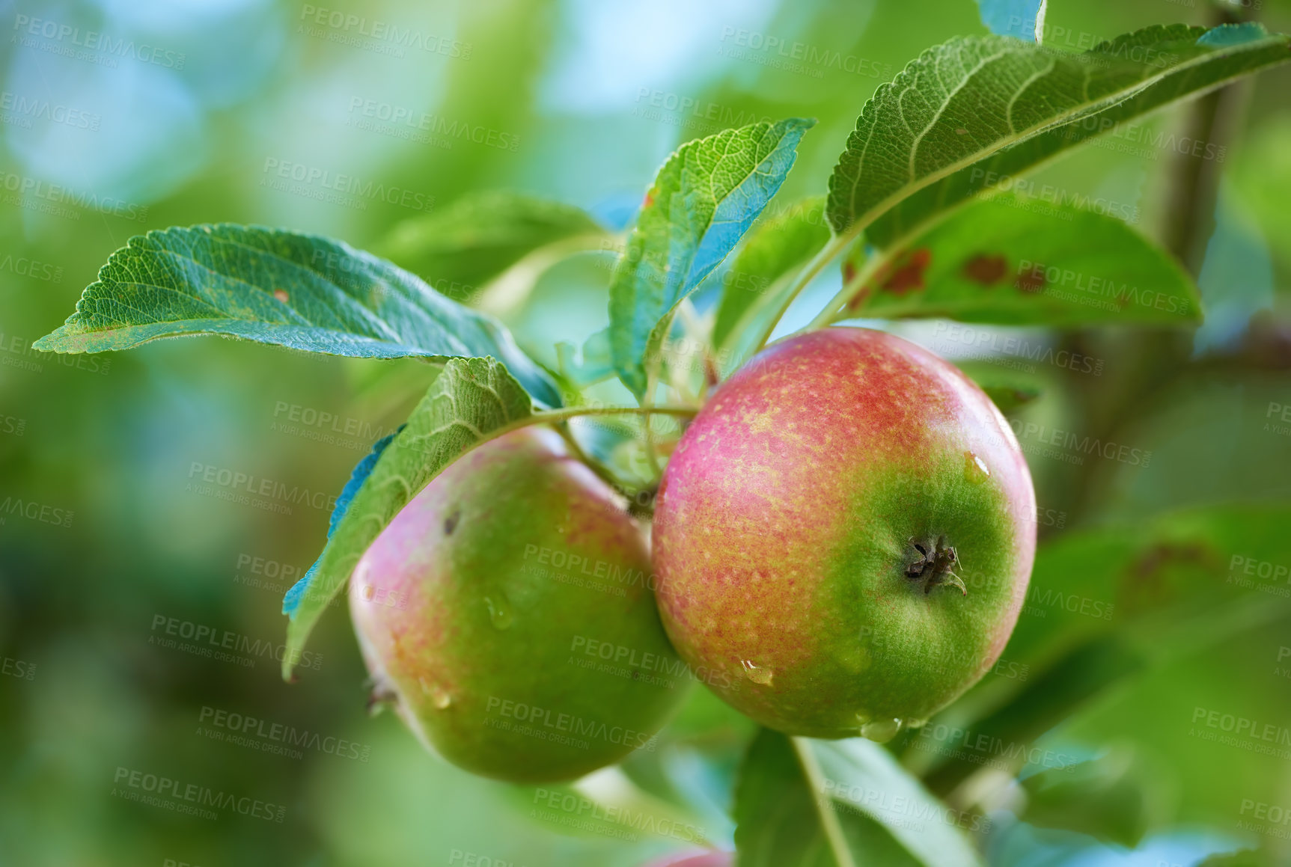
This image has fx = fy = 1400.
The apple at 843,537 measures 6.8 centimetres across.
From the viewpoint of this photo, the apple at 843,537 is 22.6 centimetres away.
